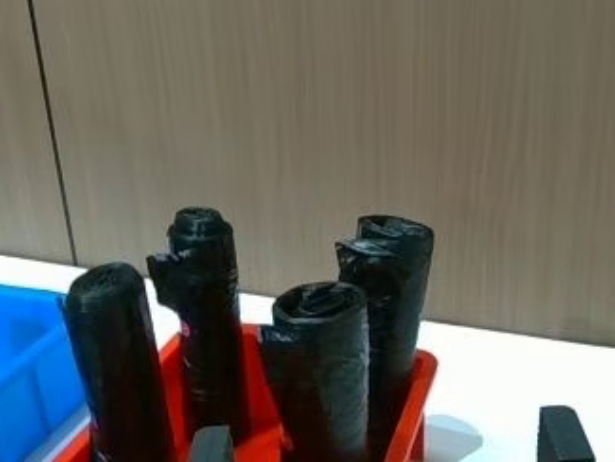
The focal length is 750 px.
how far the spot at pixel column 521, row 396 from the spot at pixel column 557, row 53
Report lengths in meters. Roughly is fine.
0.25
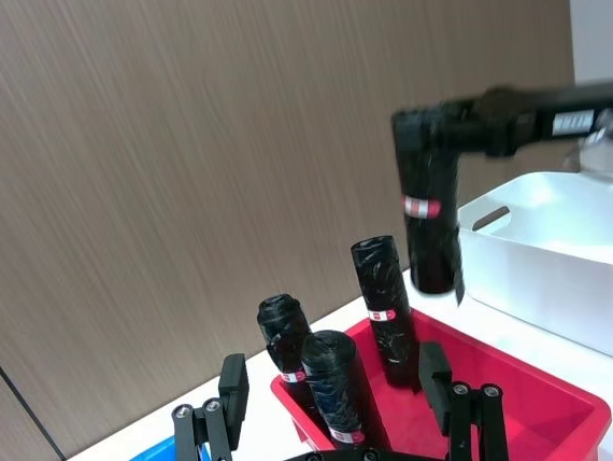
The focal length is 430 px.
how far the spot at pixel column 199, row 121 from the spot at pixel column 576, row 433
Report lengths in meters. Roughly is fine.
0.47
